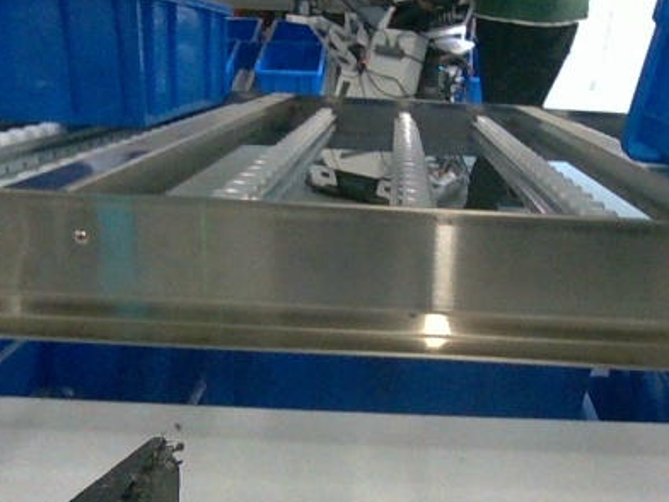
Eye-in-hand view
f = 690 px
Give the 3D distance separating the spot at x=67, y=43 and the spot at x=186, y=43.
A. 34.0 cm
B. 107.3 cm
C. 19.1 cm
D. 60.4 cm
C
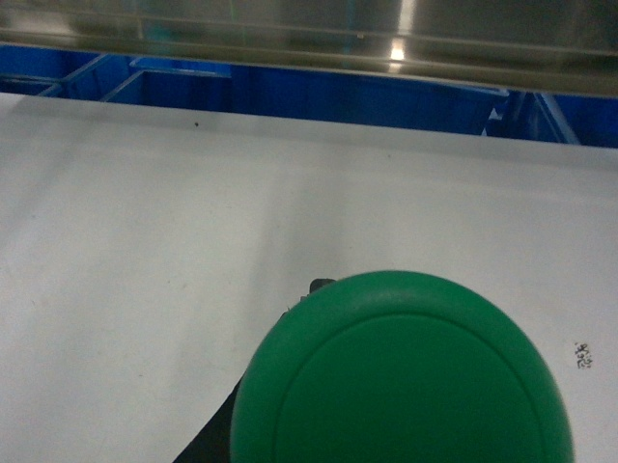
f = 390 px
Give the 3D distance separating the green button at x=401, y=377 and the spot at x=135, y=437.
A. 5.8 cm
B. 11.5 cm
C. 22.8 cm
C
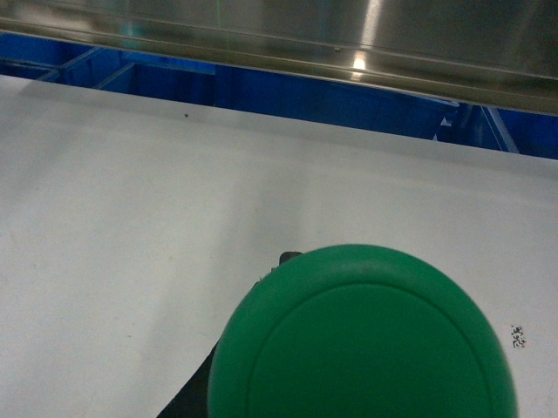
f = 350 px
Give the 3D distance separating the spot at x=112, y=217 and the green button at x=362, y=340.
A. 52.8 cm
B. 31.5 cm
B
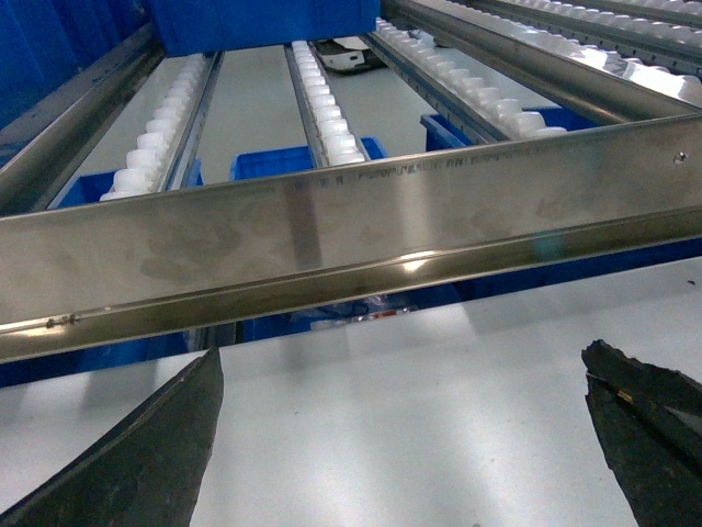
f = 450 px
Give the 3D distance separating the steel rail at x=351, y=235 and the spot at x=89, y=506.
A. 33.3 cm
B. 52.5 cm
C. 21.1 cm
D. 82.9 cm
C
